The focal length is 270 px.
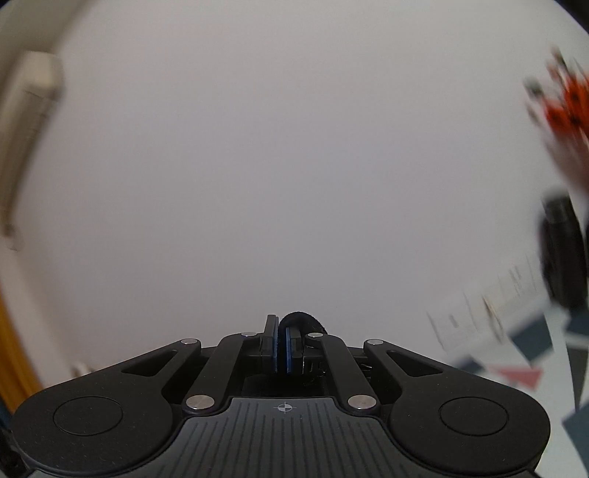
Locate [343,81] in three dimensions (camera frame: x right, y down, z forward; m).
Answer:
(0.110, -0.305, 0.403)

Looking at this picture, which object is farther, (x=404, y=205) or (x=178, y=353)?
(x=404, y=205)

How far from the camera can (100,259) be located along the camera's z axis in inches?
25.73

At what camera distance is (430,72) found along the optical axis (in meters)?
0.359

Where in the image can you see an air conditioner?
(31, 121)

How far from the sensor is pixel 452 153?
392 millimetres

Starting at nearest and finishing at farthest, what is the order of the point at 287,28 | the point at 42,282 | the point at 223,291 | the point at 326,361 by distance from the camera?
the point at 326,361 < the point at 287,28 < the point at 223,291 < the point at 42,282

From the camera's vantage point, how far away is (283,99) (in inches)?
17.05

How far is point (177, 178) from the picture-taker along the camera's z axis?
20.75 inches

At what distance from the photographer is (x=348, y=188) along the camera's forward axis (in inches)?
18.05

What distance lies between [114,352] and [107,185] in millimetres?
521

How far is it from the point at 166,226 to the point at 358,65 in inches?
19.79

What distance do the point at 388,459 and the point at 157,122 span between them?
630 millimetres

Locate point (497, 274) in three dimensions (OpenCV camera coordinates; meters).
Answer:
(0.421, 0.036, 0.414)

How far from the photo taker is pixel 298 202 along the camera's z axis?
0.486m

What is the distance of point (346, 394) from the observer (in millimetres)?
60

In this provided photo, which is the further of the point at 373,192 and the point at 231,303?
the point at 231,303

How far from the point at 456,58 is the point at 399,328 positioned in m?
0.545
